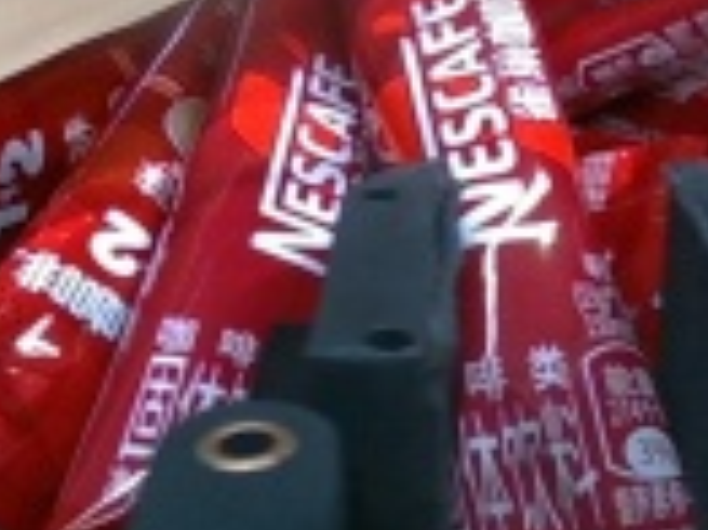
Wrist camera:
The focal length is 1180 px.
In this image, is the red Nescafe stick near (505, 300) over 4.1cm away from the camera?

Yes

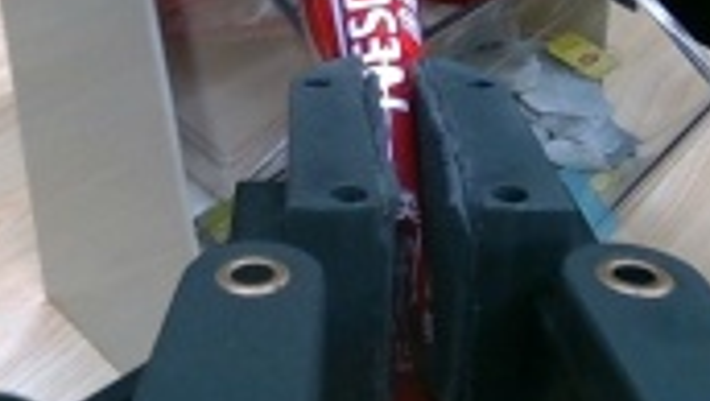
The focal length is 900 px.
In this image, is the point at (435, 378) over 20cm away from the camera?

No

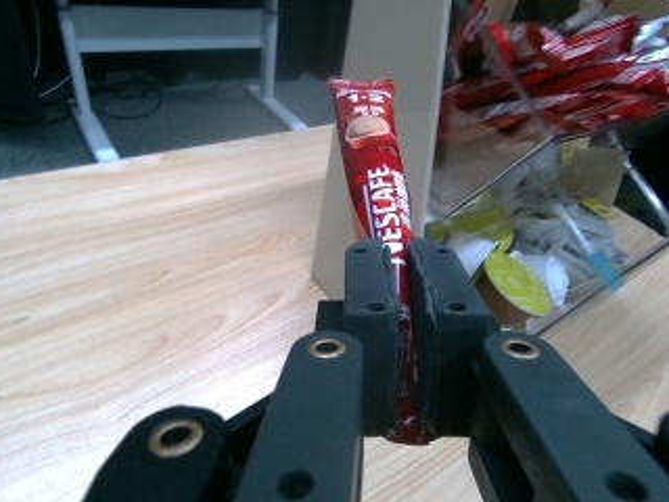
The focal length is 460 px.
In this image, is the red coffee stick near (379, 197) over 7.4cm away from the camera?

Yes

